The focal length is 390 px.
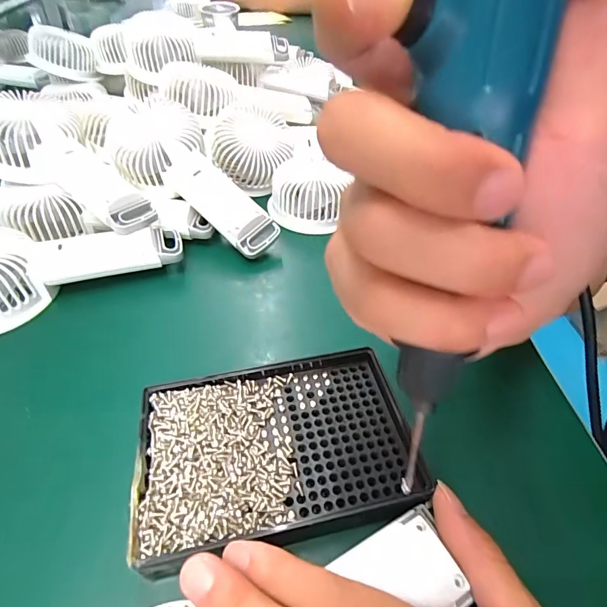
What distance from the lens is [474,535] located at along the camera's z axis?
0.166m

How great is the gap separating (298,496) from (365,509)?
32 mm

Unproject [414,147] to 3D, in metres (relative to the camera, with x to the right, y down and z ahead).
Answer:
(0.024, -0.034, 0.085)

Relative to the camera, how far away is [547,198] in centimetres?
11.0

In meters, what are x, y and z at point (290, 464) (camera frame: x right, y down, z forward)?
(-0.007, 0.082, 0.200)

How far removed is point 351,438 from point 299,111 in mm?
375

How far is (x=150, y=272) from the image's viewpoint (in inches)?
12.28

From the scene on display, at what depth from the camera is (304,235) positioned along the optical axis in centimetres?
36.1

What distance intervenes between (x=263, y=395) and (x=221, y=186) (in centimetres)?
19.4

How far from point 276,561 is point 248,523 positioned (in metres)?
0.032

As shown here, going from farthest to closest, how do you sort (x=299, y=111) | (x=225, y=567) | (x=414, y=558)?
(x=299, y=111), (x=414, y=558), (x=225, y=567)

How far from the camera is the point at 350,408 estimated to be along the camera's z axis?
224mm

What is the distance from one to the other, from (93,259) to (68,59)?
0.369 m

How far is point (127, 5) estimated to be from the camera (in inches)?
44.71

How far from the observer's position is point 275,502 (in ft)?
0.610

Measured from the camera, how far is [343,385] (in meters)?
0.235

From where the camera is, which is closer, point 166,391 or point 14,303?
point 166,391

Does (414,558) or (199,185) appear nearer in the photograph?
(414,558)

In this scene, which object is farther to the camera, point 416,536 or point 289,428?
point 289,428

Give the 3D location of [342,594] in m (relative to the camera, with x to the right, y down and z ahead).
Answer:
(0.014, 0.103, 0.139)

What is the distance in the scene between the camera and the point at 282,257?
34.9cm

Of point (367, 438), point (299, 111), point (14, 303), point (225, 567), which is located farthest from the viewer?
point (299, 111)

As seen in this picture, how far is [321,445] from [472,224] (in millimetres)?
151
